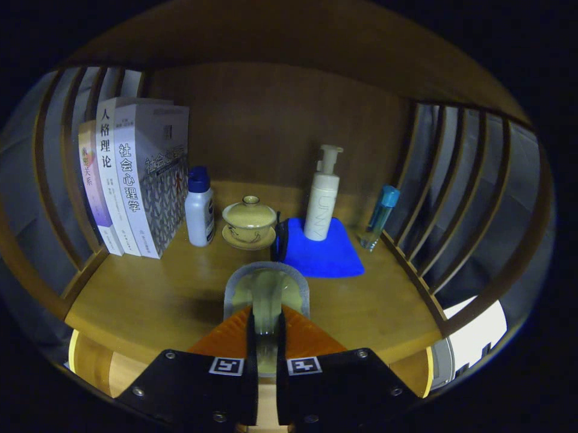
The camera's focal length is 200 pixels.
The distance from the point at [371, 273] to the countertop @ [159, 300] is 0.320 m.
Of the white bottle @ [199, 210] and the pump bottle @ [322, 204], the one farther from the camera is the pump bottle.
Seen from the camera, the countertop @ [159, 300] lies at a depth of 0.184 m.
The depth at the books @ [141, 180] is 0.181 m.
Of the lidded cup @ [249, 221] and the thin tube @ [380, 216], the one in front from the camera's view is the lidded cup.
The range from the camera to the blue cloth @ [327, 255] is 0.301 m.
In terms of distance to the camera, between the point at [107, 199] and the point at [371, 273] the larger belongs to the point at [371, 273].
